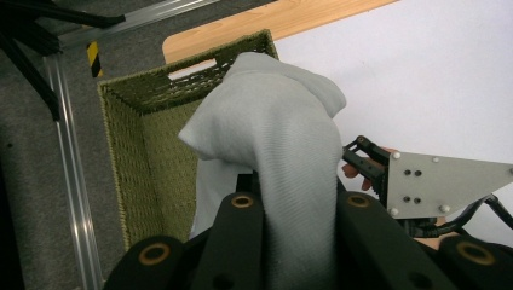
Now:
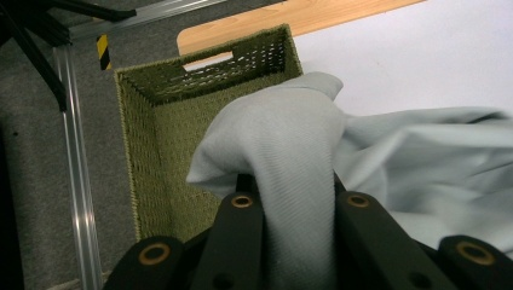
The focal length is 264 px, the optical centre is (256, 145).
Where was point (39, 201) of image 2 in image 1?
[37, 211]
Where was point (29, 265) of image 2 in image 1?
[30, 275]
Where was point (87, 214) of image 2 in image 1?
[86, 222]
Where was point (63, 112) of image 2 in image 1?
[56, 122]
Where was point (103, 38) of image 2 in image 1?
[93, 45]
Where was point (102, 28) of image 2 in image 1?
[91, 35]
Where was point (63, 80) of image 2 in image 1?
[55, 89]
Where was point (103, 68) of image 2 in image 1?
[94, 75]
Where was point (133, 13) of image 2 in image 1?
[122, 19]
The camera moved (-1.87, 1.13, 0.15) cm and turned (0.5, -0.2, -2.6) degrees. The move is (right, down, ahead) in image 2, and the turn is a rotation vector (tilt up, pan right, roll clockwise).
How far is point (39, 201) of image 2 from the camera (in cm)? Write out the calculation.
Match in image 1: (37, 211)
Lens distortion: small
With the camera's turn undone = (37, 211) rotated by (-0.5, 0.2, 2.6) degrees = (35, 203)
Parallax in x = 35 − 39 = -4 px, too small to triangulate
Depth by eye ≈ 113.7 cm
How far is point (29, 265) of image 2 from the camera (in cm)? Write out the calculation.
Match in image 1: (30, 275)
Lens distortion: small
With the camera's turn undone = (30, 275) rotated by (-0.5, 0.2, 2.6) degrees = (25, 267)
Parallax in x = 25 − 29 = -4 px, too small to triangulate
Depth by eye ≈ 108.4 cm
